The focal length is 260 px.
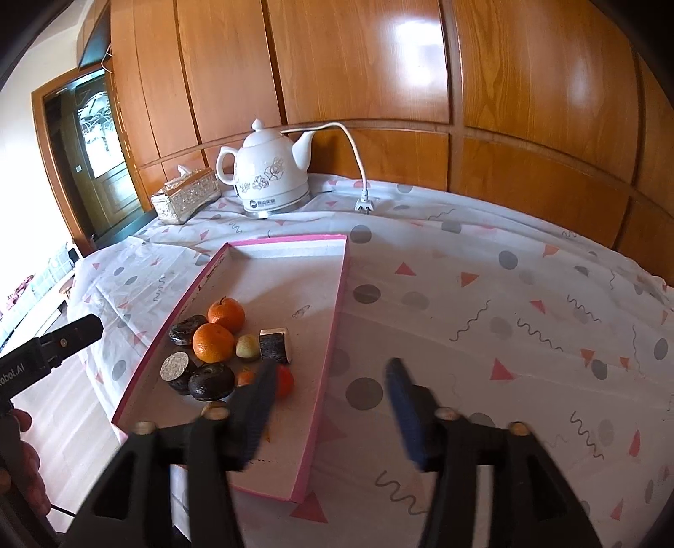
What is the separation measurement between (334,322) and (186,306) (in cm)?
18.7

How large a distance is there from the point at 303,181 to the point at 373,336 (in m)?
0.374

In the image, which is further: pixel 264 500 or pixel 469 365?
pixel 469 365

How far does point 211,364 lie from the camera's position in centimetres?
21.1

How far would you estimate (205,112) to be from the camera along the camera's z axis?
1.904 feet

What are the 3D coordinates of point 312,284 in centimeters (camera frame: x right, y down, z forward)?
(-2.2, -1.2, 30.7)

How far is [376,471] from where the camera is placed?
152 mm

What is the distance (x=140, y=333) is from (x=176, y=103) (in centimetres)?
82.7

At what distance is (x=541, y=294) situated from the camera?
259 mm

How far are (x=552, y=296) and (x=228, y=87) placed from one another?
0.833 metres

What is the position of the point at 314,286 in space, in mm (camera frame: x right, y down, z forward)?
(-20, -9, 303)

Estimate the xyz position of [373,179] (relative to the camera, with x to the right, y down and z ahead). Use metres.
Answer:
(0.088, -0.241, 0.503)

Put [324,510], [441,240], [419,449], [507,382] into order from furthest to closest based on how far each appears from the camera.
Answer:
[441,240]
[507,382]
[324,510]
[419,449]

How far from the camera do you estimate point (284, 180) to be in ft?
1.486

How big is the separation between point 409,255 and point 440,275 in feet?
0.174

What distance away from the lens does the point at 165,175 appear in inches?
35.69

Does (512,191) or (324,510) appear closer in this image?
(324,510)

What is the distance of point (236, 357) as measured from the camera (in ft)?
0.768

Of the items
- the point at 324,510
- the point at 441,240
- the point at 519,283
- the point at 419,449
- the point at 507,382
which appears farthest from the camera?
the point at 441,240

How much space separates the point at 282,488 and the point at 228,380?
0.097 meters

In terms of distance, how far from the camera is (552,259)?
0.272 meters

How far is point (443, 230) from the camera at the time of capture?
340mm

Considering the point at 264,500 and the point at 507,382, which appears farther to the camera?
the point at 507,382
